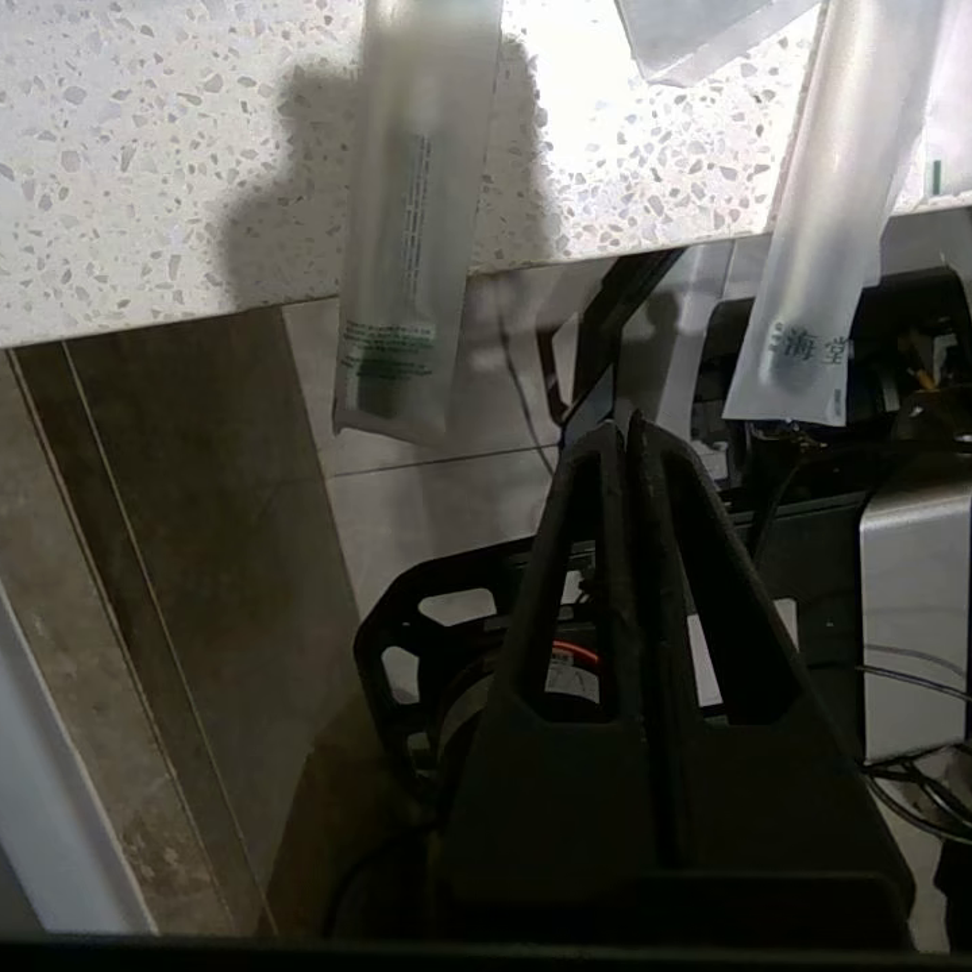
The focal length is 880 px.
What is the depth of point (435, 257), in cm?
25.7
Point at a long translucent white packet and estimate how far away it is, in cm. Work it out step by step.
Pixel: (860, 123)
Opposite edges: (780, 195), (885, 222)
Size in the image = √((885 − 780)² + (222 − 195)²) = 108 px
Physical size ≈ 3.0 cm
Distance from the camera = focal length × physical size ÷ size in the image = 880 × 3.0 ÷ 108 = 24.4 cm
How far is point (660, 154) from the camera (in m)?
0.255
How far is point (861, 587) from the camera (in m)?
0.393
